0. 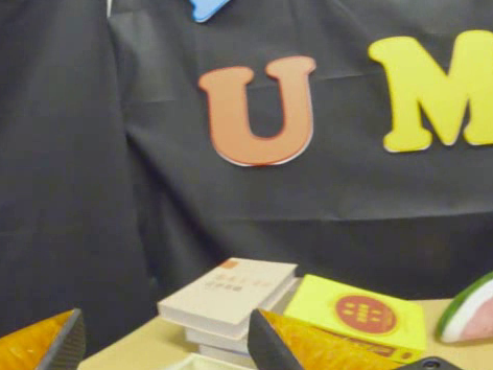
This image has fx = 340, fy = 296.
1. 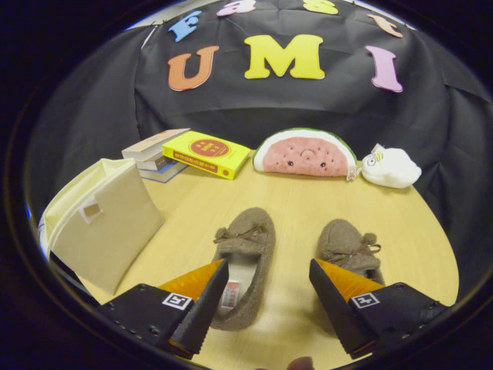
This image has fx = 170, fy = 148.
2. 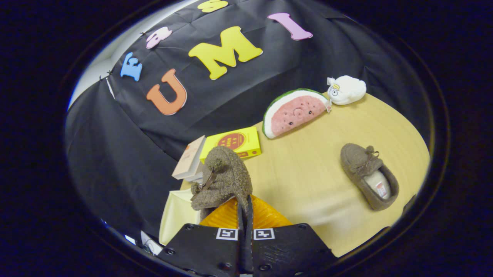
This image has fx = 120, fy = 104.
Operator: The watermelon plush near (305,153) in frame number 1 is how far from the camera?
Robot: 0.420 meters or so.
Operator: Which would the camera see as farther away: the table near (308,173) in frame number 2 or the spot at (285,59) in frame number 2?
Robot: My answer is the spot at (285,59) in frame number 2.
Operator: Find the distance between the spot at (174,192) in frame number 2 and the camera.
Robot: Somewhere near 0.318 meters.
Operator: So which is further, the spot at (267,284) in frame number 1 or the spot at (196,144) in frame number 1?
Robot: That's the spot at (196,144) in frame number 1.
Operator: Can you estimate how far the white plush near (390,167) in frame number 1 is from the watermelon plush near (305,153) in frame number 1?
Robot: Around 0.254 meters.
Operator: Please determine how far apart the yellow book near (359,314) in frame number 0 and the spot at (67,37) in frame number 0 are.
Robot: It comes to 1.087 meters.
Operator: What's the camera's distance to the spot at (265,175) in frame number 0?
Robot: That's 0.893 meters.
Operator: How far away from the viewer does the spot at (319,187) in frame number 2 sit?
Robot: That's 0.262 meters.
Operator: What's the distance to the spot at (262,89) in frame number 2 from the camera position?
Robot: 0.670 meters.
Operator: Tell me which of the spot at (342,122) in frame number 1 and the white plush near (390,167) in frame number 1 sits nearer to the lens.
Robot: It's the white plush near (390,167) in frame number 1.
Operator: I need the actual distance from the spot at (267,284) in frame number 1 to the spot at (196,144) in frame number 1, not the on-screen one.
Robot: Around 0.501 meters, point to point.
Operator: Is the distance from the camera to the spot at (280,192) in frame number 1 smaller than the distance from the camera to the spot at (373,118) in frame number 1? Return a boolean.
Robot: true
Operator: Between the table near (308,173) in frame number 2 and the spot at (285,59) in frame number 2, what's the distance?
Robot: Just about 0.684 meters.
